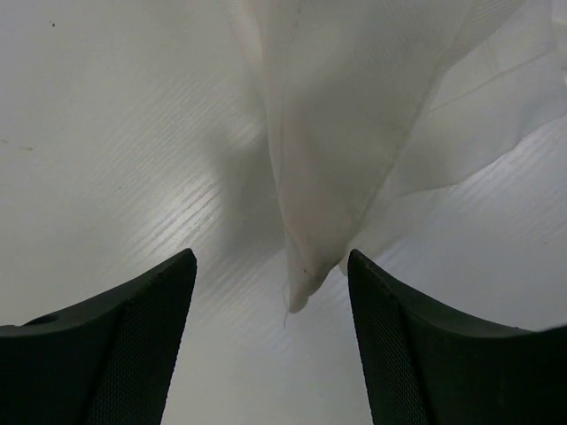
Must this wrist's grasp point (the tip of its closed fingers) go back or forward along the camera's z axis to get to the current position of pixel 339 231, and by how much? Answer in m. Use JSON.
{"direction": "forward", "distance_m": 0.045}

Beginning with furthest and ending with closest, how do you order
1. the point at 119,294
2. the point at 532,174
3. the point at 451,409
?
1. the point at 532,174
2. the point at 119,294
3. the point at 451,409

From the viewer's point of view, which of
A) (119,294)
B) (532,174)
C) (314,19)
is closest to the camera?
(119,294)

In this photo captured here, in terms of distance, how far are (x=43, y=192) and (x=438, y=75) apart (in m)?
0.219

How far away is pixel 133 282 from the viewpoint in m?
0.104

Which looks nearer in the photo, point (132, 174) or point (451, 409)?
point (451, 409)

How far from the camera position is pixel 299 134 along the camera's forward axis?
0.179 m

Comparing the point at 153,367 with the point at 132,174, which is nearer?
the point at 153,367

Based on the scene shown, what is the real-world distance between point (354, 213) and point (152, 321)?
12.4cm

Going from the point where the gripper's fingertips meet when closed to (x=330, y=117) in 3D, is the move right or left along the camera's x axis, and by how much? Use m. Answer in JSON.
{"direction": "right", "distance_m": 0.030}

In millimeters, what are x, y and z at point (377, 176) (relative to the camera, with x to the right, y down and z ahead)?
(50, -21, 184)

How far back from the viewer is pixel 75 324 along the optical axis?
0.070m

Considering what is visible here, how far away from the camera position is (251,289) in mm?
207

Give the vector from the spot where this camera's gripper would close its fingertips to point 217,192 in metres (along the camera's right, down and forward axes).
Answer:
(-0.030, -0.029, 0.043)

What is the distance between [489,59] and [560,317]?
161 millimetres

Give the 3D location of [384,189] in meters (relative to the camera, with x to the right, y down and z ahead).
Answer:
(0.054, -0.014, 0.187)

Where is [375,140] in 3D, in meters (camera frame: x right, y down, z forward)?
(0.047, -0.039, 0.179)

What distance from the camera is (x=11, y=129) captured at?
0.185m

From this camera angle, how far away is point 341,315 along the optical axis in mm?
211

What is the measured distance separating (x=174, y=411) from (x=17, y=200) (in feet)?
0.537

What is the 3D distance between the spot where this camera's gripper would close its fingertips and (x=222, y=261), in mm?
62

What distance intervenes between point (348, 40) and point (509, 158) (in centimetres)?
10.7

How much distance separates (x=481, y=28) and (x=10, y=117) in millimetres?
244

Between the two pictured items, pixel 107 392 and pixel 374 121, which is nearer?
pixel 107 392

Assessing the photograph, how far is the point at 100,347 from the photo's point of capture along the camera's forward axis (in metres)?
0.072

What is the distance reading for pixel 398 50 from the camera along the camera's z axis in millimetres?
167

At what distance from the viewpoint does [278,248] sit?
200 mm
